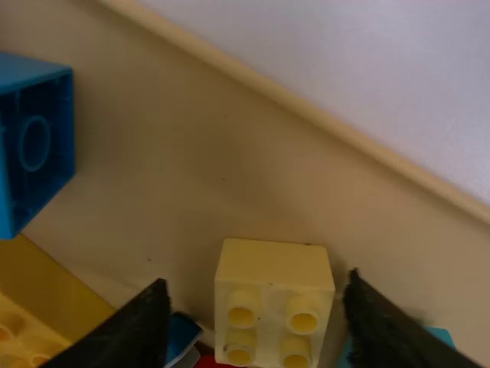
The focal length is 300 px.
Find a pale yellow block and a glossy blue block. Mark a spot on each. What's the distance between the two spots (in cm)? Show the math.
Pale yellow block: pixel (276, 294), depth ≈ 7.8 cm
Glossy blue block: pixel (34, 146), depth ≈ 7.0 cm
Gap across the image ≈ 6.9 cm
Depth gap = 7.8 - 7.0 = 0.8 cm
Distance = √(gap across the image² + depth gap²) = √(6.9² + 0.8²) = 6.9 cm
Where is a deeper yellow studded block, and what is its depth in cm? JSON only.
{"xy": [46, 307], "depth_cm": 9.5}
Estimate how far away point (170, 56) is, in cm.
7.3
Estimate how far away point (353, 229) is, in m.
0.091
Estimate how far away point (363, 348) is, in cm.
8.1
